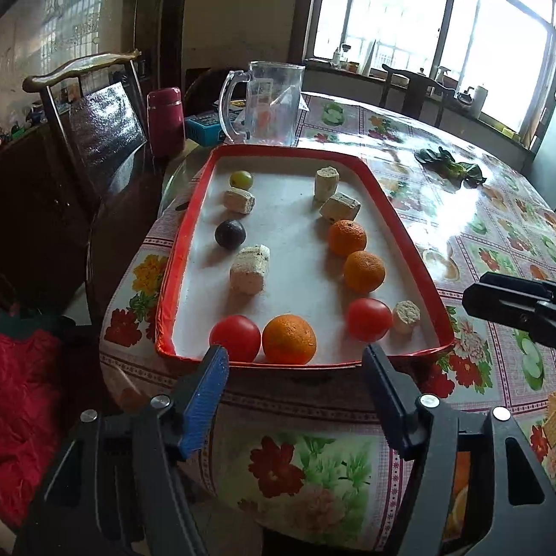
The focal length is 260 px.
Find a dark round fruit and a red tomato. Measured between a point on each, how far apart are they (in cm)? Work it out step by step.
Dark round fruit: at (231, 233), depth ~ 22.1 cm
Red tomato: at (235, 338), depth ~ 14.9 cm
Difference in the image plane ~ 7.7 cm
Depth difference = 22.1 - 14.9 = 7.2 cm
Total distance = sqrt(difference in the image plane**2 + depth difference**2) = sqrt(7.7**2 + 7.2**2) = 10.5 cm
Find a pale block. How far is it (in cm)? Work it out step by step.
Pixel: (250, 275)
Edges: (244, 293), (253, 246)
Apparent size = sqrt((253 - 244)**2 + (293 - 246)**2) = 48 px
Physical size ~ 3.6 cm
Depth = focal length * physical size / apparent size = 260 * 3.6 / 48 = 19.5 cm
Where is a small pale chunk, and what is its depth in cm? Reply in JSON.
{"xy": [406, 317], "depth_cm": 18.7}
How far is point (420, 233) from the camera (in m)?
0.293
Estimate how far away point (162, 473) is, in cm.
4.5
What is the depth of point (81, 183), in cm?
43.9
